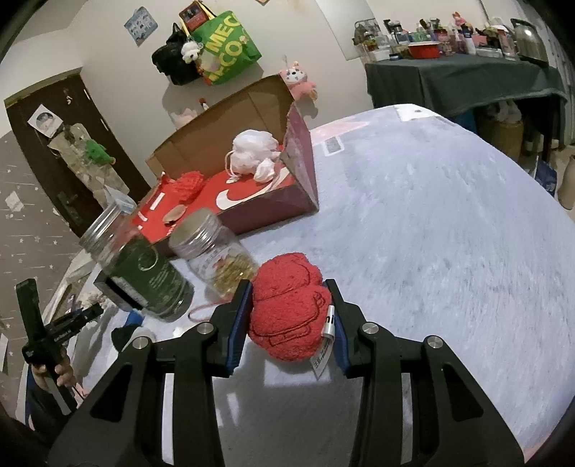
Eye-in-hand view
(1) Tell me how far into the scene the desk seen at <449, 216> sits, measured from the camera.
Solution: 13.9 centimeters.
(2) Please report the distance between the lens and the spot at <345, 148>.
Solution: 29.4 centimeters.
(3) How far apart are the desk seen at <449, 216> and the spot at <237, 172> in real space, point to point?
Solution: 33.1 centimeters.
